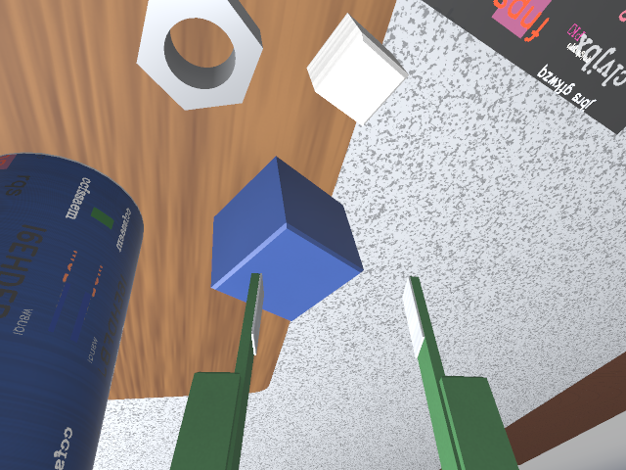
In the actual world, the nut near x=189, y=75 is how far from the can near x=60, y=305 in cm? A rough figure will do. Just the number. 8
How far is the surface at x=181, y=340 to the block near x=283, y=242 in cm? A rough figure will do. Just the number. 15
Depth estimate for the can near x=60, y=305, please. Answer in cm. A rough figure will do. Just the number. 11
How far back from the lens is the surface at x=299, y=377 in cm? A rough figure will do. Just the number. 31
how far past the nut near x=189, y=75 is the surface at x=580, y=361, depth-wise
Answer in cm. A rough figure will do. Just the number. 25
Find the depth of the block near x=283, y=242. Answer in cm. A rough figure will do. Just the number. 14
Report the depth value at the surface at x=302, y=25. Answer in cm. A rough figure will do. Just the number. 13
